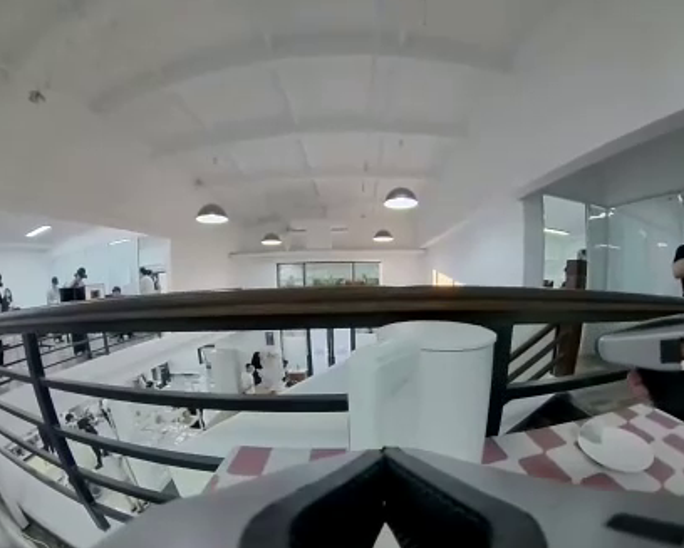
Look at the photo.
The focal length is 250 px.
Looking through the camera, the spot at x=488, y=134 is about 303 centimetres away.
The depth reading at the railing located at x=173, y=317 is 48 centimetres.
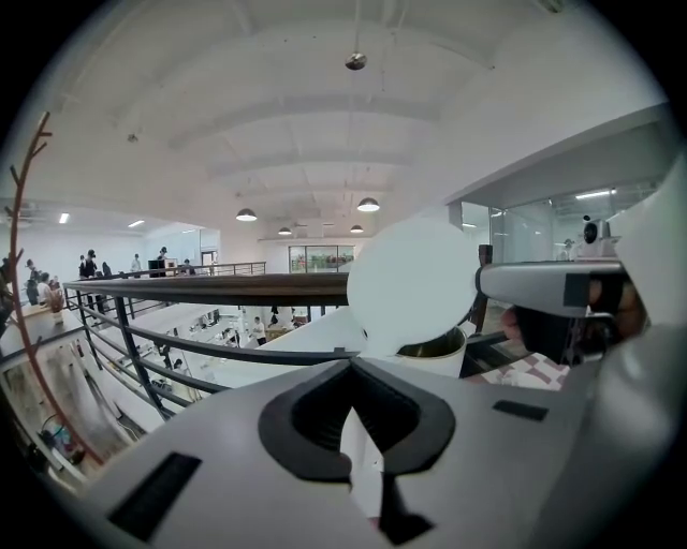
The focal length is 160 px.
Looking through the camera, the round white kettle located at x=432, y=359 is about 14 centimetres away.
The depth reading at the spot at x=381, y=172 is 387 centimetres.
